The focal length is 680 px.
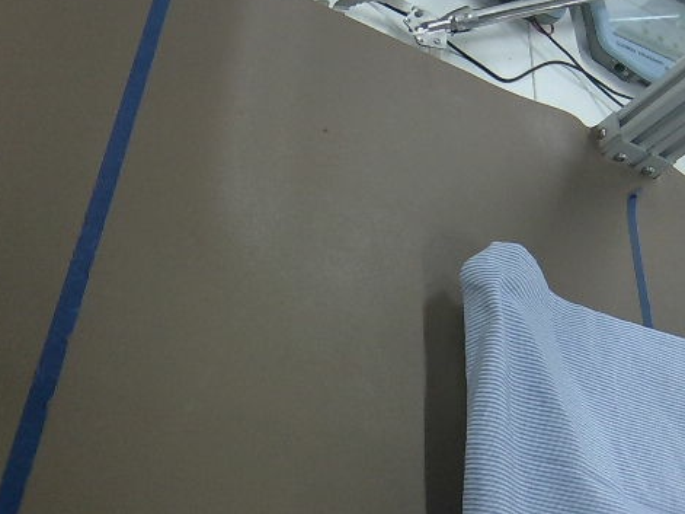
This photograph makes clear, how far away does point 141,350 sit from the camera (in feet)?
1.068

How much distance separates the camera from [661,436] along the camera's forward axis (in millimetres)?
457

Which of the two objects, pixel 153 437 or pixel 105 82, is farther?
pixel 105 82

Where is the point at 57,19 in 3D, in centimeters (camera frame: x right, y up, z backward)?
(-16.3, 13.6, -39.5)

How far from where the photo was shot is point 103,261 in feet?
1.111

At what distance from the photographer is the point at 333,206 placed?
0.424 m

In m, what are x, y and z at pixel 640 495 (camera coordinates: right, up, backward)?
(0.188, -0.150, -0.419)

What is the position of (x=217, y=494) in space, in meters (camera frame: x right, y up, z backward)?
(-0.058, -0.110, -0.309)

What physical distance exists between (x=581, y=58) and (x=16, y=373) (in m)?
0.774

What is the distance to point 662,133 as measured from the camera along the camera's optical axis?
55.5cm

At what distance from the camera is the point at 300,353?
0.365 metres

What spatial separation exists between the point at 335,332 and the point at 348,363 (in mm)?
19

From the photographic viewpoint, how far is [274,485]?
1.060ft

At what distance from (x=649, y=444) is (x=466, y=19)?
1.532ft

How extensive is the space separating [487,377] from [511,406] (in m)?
0.027

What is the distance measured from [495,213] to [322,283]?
162 millimetres

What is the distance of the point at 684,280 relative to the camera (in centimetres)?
55.7

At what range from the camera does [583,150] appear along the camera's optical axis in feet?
1.889

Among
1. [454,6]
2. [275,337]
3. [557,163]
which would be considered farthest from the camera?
[454,6]

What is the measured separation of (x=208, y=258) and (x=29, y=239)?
0.290ft

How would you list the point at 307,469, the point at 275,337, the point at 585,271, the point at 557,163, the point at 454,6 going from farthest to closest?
the point at 454,6 > the point at 557,163 > the point at 585,271 > the point at 275,337 > the point at 307,469

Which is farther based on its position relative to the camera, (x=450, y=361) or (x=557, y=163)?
(x=557, y=163)

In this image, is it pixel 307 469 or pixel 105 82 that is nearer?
pixel 307 469
